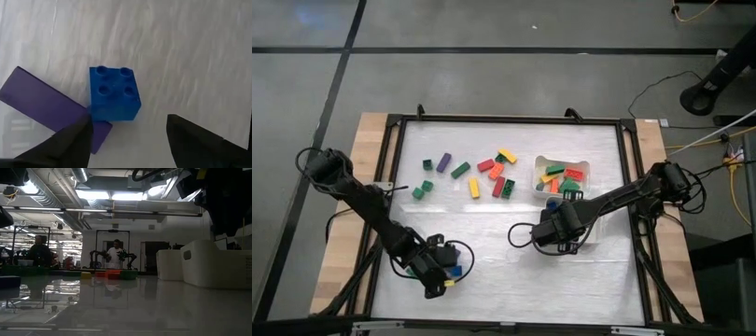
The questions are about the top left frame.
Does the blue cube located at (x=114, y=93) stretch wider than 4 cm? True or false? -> False
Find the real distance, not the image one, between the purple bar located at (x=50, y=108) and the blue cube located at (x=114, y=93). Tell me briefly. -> roughly 4 cm
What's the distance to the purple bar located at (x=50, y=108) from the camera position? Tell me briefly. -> About 13 cm from the camera.
